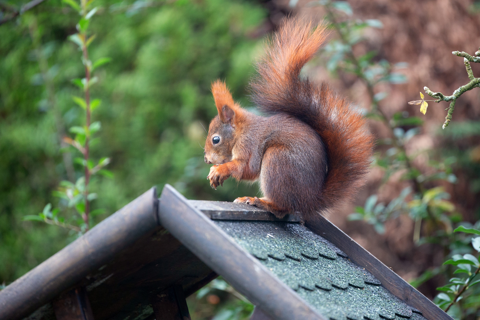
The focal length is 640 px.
which of the weathered wood plank at (236, 211) and the spot at (336, 105) does the camera see from farther away
The spot at (336, 105).
Does the spot at (199, 220) appear closer to the camera than the spot at (320, 141) in this picture? (yes/no)
Yes.
So how far is the weathered wood plank at (236, 211) from the spot at (199, 220)?
About 9.2cm.
distance camera the spot at (348, 186)
About 81.4cm.
how far the spot at (320, 141) from the spot at (348, 186)
About 6.9cm.
